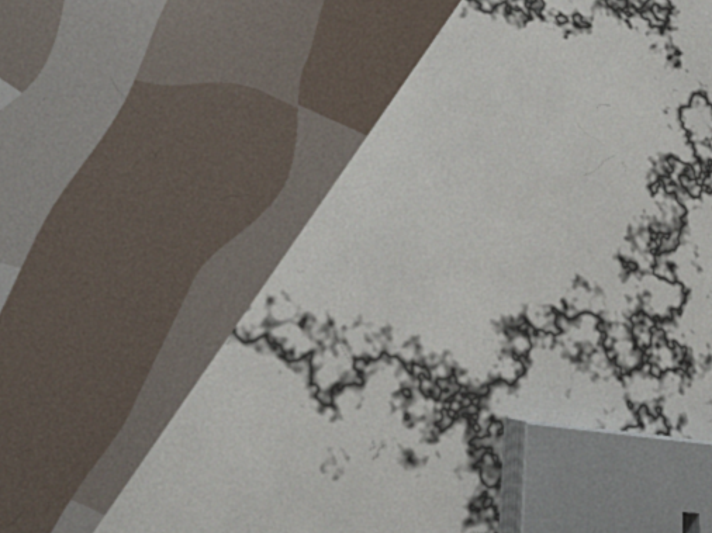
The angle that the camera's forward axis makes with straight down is 18°.
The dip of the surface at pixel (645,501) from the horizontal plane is 0°.
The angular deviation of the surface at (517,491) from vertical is 2°.
